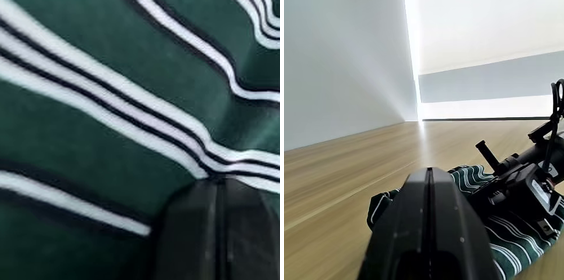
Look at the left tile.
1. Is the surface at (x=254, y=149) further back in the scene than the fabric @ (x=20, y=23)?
Yes
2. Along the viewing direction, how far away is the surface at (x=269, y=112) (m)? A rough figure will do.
0.10 m.
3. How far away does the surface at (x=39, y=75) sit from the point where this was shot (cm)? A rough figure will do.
7 cm.
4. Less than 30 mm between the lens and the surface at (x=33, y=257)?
No
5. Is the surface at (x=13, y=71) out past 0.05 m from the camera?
Yes
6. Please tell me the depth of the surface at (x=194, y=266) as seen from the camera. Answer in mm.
It's 64 mm away.
